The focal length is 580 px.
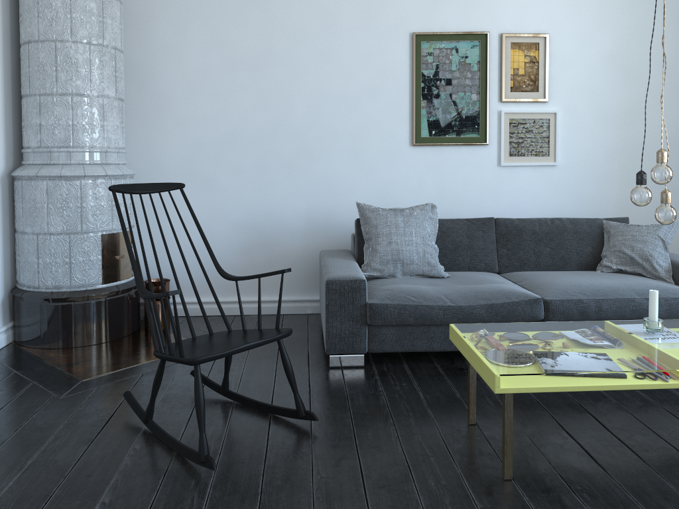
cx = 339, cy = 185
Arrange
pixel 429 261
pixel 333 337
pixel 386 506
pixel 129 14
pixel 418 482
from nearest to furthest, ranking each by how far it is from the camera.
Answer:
pixel 386 506, pixel 418 482, pixel 333 337, pixel 429 261, pixel 129 14

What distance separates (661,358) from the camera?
30.6 feet

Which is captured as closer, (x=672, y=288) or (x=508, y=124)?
(x=672, y=288)

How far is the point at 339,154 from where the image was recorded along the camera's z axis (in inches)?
166

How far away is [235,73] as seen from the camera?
4.14 metres

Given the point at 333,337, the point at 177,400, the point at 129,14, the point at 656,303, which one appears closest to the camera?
the point at 656,303

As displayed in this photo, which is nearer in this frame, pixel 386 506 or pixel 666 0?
pixel 386 506

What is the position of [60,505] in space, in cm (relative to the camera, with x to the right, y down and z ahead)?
(-90, 103, 188)

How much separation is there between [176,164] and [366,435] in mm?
2477

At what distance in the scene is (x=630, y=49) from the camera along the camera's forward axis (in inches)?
170

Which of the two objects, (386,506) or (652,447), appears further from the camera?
(652,447)

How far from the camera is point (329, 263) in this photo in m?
3.52

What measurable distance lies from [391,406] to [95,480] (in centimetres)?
124

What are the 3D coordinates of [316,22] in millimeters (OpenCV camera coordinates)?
(-163, -1162, 4166)

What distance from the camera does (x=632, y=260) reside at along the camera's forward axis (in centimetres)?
369

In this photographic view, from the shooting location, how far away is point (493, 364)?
10.3m

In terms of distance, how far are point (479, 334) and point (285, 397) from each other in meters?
8.85

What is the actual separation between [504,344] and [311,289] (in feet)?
24.4

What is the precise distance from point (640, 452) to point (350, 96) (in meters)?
2.80

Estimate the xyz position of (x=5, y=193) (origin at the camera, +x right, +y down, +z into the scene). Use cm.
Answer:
(-204, 5, 356)

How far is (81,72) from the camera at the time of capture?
3.50 meters

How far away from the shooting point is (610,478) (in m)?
2.02

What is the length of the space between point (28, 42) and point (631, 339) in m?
9.88
